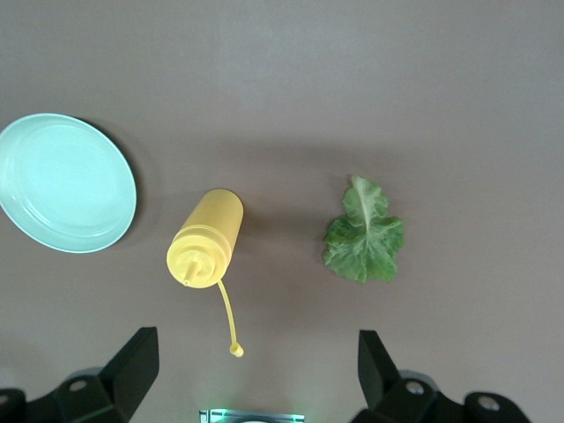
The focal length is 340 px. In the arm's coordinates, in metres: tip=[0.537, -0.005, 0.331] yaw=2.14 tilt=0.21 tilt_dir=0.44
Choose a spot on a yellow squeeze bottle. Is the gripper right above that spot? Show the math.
Yellow squeeze bottle: pixel (200, 251)
Spot straight below the gripper: (280, 180)
Error right in the image ≈ -0.073 m
Error up in the image ≈ -0.031 m
Image right, in the arm's axes = (cos(yaw), sin(yaw)) = (cos(2.14), sin(2.14)) = (-0.539, 0.842)
Image up, in the arm's axes = (-sin(yaw), cos(yaw)) = (-0.842, -0.539)
Move = error right * image right + error up * image up = -0.073 * (-0.539, 0.842) + (-0.031) * (-0.842, -0.539) = (0.065, -0.045) m
Goal = tip + move = (0.537, -0.005) + (0.065, -0.045) = (0.602, -0.050) m
Length of the move = sqrt(0.065^2 + (-0.045)^2) = 0.079 m
Lined up (within 0.02 m)? 0.079 >= 0.02, so no
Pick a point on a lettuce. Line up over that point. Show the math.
Lettuce: pixel (363, 240)
Spot straight below the gripper: (280, 180)
Error right in the image ≈ 0.119 m
Error up in the image ≈ -0.085 m
Image right, in the arm's axes = (cos(yaw), sin(yaw)) = (cos(2.14), sin(2.14)) = (-0.539, 0.842)
Image up, in the arm's axes = (-sin(yaw), cos(yaw)) = (-0.842, -0.539)
Move = error right * image right + error up * image up = 0.119 * (-0.539, 0.842) + (-0.085) * (-0.842, -0.539) = (0.007, 0.146) m
Goal = tip + move = (0.537, -0.005) + (0.007, 0.146) = (0.544, 0.141) m
Length of the move = sqrt(0.007^2 + 0.146^2) = 0.146 m
Already lined up (within 0.02 m)? 0.146 >= 0.02, so no
